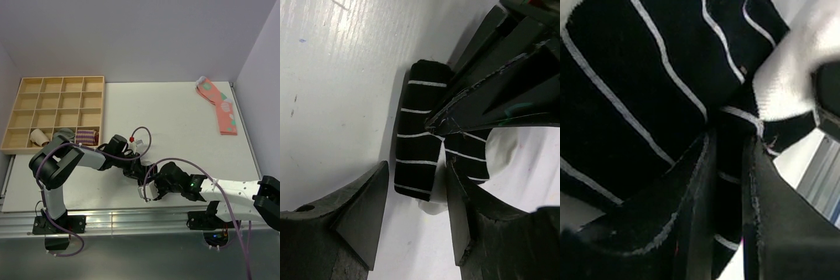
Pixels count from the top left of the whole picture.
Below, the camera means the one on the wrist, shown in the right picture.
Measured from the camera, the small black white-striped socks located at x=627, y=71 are 11 cm away.
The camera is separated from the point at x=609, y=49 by 11 cm.
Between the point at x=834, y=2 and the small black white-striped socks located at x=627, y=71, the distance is 7 cm.
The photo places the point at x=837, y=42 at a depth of 13 cm.
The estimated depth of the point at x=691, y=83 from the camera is 13 cm.
